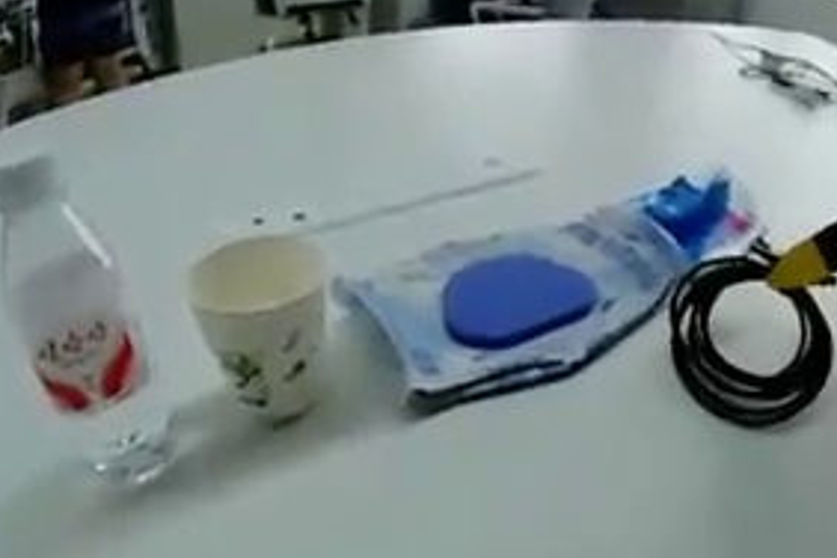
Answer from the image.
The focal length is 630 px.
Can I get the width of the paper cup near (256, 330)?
6.1 centimetres
